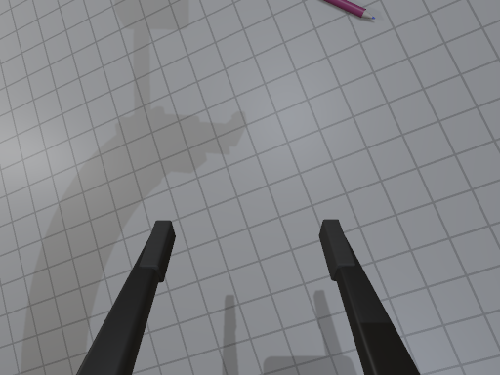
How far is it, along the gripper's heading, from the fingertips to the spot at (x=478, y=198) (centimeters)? 9.1
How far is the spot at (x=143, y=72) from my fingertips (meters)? 0.274
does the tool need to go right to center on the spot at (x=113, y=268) No.
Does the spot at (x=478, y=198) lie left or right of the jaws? right
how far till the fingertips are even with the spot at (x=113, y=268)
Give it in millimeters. 88
